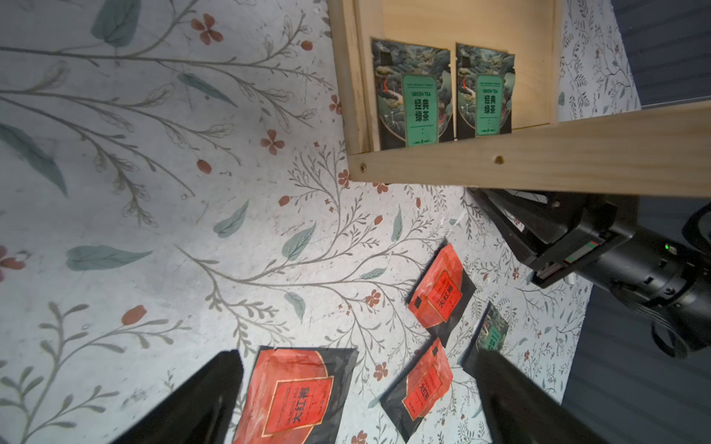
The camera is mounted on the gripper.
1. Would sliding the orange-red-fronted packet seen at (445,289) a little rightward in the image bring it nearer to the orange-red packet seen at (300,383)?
no
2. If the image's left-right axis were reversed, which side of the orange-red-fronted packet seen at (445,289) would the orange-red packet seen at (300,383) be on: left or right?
right
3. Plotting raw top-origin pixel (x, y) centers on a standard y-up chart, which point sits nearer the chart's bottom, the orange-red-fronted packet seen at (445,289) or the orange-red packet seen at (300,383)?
the orange-red-fronted packet
